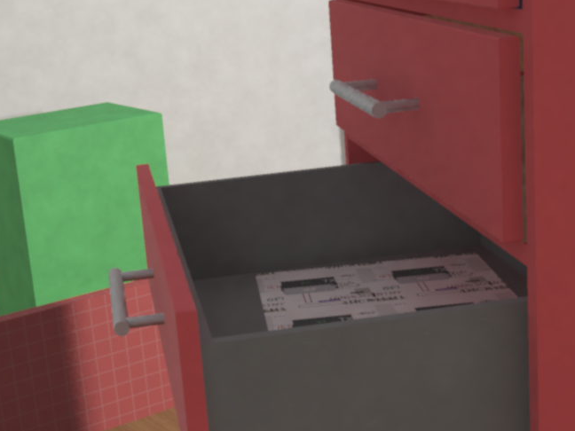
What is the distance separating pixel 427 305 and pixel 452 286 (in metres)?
0.052

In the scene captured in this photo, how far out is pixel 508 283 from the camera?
0.945 m

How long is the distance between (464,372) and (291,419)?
105 millimetres

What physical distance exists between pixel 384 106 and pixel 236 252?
1.051ft

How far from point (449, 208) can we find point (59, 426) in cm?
73.7

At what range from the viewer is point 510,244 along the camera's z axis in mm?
643

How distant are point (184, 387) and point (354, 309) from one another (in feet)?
1.058

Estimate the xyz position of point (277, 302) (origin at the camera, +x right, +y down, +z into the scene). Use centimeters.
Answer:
(-0.9, 7.6, 93.7)

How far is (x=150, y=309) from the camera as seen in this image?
1.361 meters

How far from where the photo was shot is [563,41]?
1.897ft

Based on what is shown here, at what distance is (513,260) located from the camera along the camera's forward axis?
98.1cm

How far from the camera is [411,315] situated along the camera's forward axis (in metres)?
0.626

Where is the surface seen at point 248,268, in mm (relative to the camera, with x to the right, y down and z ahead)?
(-36, 50, 1022)

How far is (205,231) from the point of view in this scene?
100.5 cm

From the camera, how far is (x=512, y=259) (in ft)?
3.226

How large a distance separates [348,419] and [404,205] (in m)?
0.431

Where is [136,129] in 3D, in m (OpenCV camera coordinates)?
(-0.366, -0.208, 2.616)

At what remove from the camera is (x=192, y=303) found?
0.606 metres
